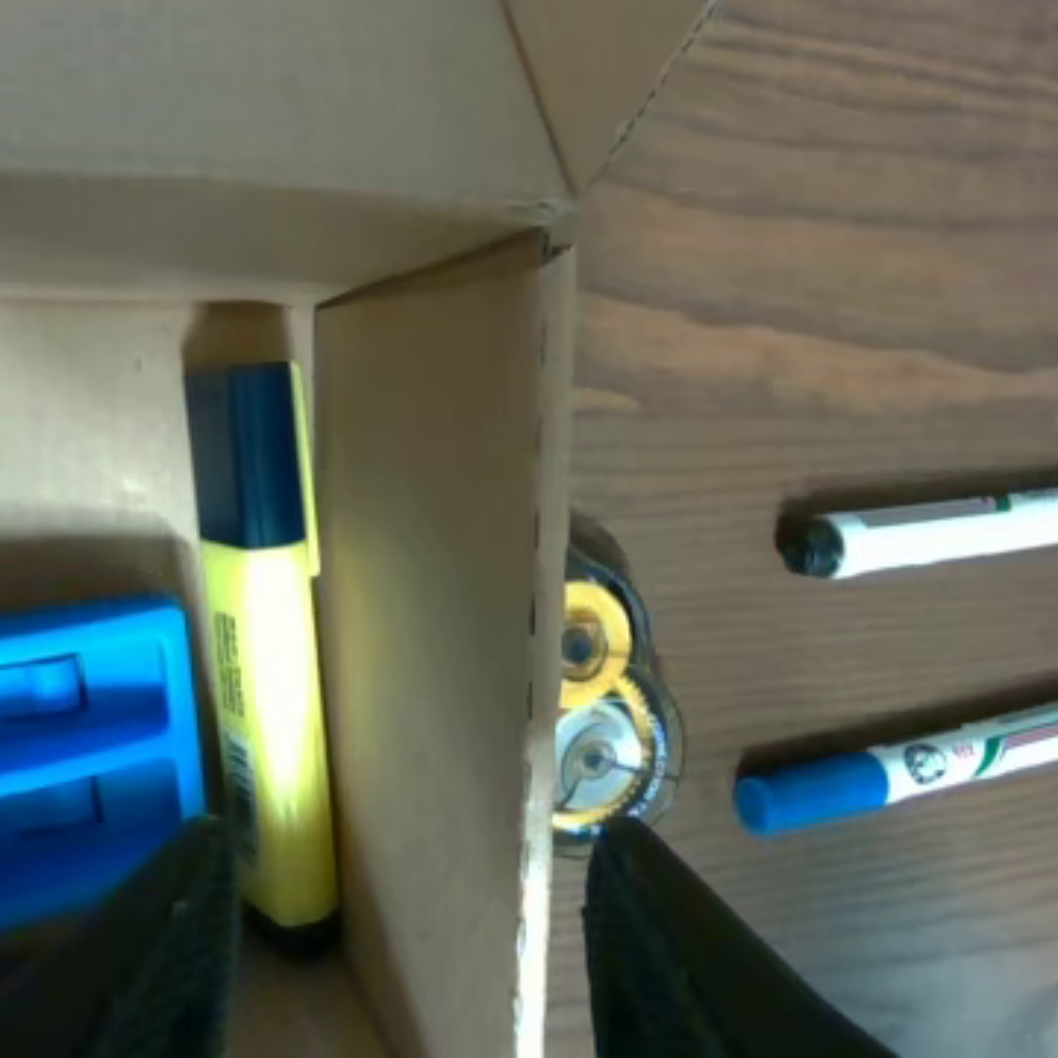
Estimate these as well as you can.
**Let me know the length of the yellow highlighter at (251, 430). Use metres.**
around 0.11 m

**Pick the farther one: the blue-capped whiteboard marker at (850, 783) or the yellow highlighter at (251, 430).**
The blue-capped whiteboard marker is the farther one.

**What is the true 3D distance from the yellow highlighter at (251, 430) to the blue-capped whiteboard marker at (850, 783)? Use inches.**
Best guess: 7 in.

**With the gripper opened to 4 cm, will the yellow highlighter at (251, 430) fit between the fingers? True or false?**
True.

